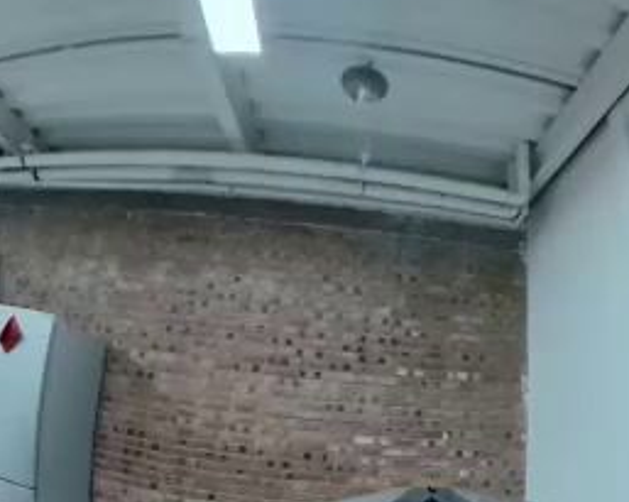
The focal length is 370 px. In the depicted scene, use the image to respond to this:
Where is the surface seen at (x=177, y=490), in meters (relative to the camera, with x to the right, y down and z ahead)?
(-0.834, 1.282, 1.838)

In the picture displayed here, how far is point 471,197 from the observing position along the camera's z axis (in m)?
1.959

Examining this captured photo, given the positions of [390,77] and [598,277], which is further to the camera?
[390,77]

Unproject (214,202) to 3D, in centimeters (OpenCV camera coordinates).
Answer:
(-65.0, -31.9, 248.3)

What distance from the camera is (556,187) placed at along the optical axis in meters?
1.819

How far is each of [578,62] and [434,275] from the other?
1407mm

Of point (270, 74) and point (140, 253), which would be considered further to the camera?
point (140, 253)

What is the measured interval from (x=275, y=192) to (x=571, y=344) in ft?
6.111

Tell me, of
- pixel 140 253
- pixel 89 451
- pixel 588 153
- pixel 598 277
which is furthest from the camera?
pixel 140 253

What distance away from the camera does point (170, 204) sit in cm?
251.1

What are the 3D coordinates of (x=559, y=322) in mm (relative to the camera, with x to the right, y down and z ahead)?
(1248, 347, 1596)

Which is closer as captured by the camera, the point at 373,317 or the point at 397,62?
the point at 397,62

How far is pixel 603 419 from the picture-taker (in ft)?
3.530

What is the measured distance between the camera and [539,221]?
1.996 m

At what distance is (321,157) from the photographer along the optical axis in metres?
2.505

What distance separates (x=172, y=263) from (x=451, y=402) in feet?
6.155

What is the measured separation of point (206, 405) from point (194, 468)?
363 mm

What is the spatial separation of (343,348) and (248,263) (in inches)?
30.46

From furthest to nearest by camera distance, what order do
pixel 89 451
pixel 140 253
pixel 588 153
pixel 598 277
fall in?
1. pixel 140 253
2. pixel 89 451
3. pixel 588 153
4. pixel 598 277

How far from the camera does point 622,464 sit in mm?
892

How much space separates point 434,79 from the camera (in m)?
1.727

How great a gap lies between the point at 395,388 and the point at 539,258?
117.5 centimetres

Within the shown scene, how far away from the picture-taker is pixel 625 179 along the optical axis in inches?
46.74
